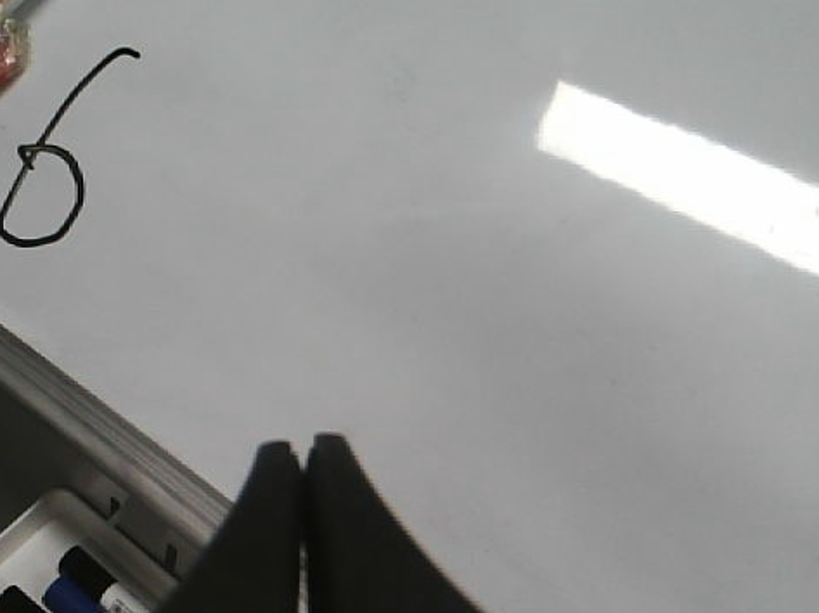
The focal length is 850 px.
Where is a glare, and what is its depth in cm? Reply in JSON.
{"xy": [677, 168], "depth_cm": 31.3}
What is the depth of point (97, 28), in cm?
38.9
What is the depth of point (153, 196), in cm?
36.3
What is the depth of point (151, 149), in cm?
36.8
